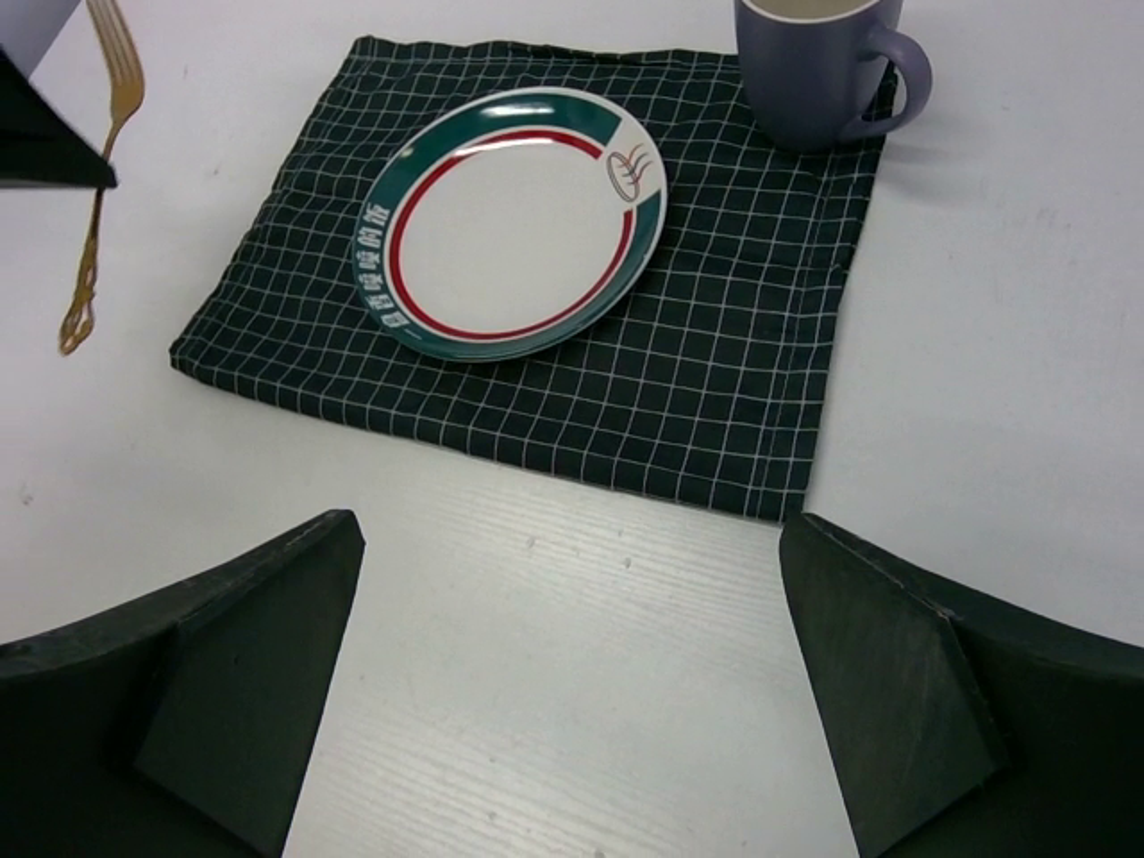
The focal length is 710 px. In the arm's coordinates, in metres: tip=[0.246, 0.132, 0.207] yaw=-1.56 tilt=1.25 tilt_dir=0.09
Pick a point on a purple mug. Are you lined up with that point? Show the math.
Purple mug: at (812, 54)
Going straight down, the gripper lands at: (679, 630)
Error right in the picture ≈ 0.089 m
Error up in the picture ≈ 0.259 m
Picture right, in the arm's axes = (cos(yaw), sin(yaw)) = (cos(-1.56), sin(-1.56)) = (0.011, -1.000)
Picture up, in the arm's axes = (-sin(yaw), cos(yaw)) = (1.000, 0.011)
Move = error right * picture right + error up * picture up = 0.089 * (0.011, -1.000) + 0.259 * (1.000, 0.011) = (0.260, -0.086) m
Target = tip + move = (0.246, 0.132) + (0.260, -0.086) = (0.506, 0.046) m
Length of the move = sqrt(0.260^2 + (-0.086)^2) = 0.274 m
Lined up (within 0.02 m)? 0.274 >= 0.02, so no
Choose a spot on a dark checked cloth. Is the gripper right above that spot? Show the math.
Dark checked cloth: at (685, 401)
Going straight down, the gripper lands at: (679, 630)
Error right in the picture ≈ 0.010 m
Error up in the picture ≈ 0.118 m
Picture right, in the arm's axes = (cos(yaw), sin(yaw)) = (cos(-1.56), sin(-1.56)) = (0.011, -1.000)
Picture up, in the arm's axes = (-sin(yaw), cos(yaw)) = (1.000, 0.011)
Move = error right * picture right + error up * picture up = 0.010 * (0.011, -1.000) + 0.118 * (1.000, 0.011) = (0.118, -0.009) m
Target = tip + move = (0.246, 0.132) + (0.118, -0.009) = (0.364, 0.123) m
Length of the move = sqrt(0.118^2 + (-0.009)^2) = 0.118 m
Lined up (within 0.02 m)? 0.118 >= 0.02, so no
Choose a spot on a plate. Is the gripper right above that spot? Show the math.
Plate: at (510, 222)
Going straight down, the gripper lands at: (679, 630)
Error right in the picture ≈ -0.090 m
Error up in the picture ≈ 0.250 m
Picture right, in the arm's axes = (cos(yaw), sin(yaw)) = (cos(-1.56), sin(-1.56)) = (0.011, -1.000)
Picture up, in the arm's axes = (-sin(yaw), cos(yaw)) = (1.000, 0.011)
Move = error right * picture right + error up * picture up = -0.090 * (0.011, -1.000) + 0.250 * (1.000, 0.011) = (0.249, 0.093) m
Target = tip + move = (0.246, 0.132) + (0.249, 0.093) = (0.495, 0.225) m
Length of the move = sqrt(0.249^2 + 0.093^2) = 0.266 m
Lined up (within 0.02 m)? 0.266 >= 0.02, so no
